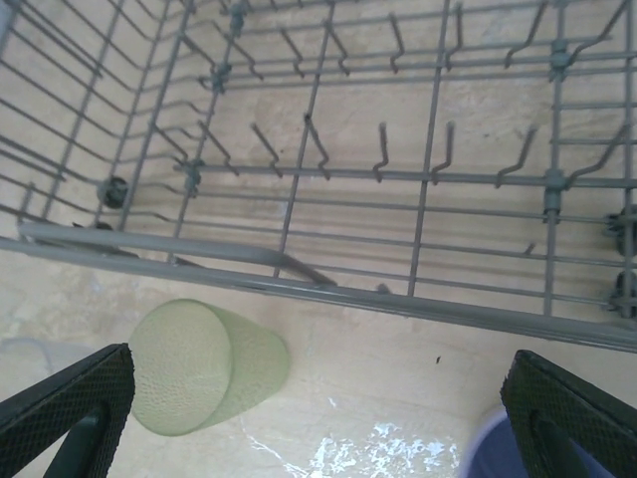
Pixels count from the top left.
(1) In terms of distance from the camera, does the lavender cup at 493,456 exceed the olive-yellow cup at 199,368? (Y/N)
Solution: Y.
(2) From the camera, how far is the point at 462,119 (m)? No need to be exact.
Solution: 0.35
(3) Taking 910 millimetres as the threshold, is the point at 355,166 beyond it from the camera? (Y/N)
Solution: N.
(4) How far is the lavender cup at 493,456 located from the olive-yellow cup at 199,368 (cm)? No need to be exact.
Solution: 21
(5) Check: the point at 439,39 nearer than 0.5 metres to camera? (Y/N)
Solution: Y.
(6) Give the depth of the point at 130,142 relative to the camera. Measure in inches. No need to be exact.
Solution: 18
